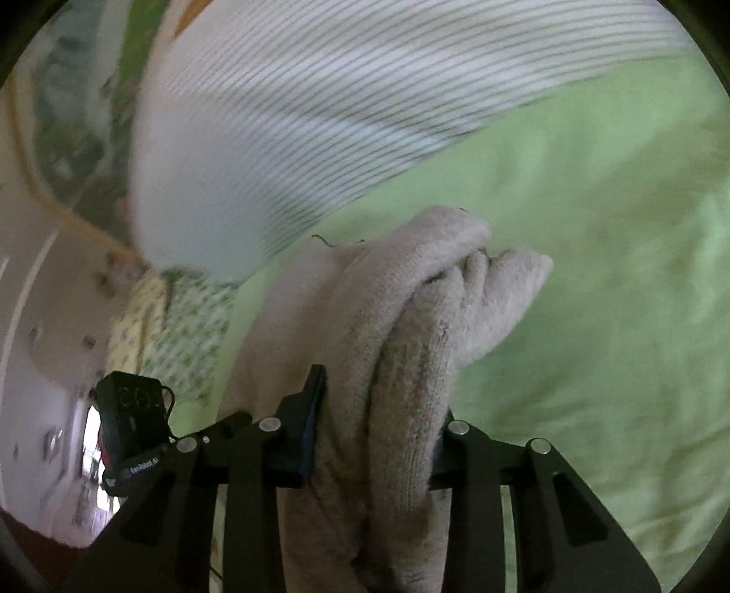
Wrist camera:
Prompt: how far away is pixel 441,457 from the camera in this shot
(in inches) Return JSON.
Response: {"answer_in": 3.0}

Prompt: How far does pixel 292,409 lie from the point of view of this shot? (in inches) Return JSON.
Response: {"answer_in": 3.5}

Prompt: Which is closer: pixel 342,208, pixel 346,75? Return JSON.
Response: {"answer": "pixel 346,75"}

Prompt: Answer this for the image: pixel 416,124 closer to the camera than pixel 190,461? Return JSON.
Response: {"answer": false}

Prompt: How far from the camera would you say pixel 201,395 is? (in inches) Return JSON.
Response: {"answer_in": 25.1}

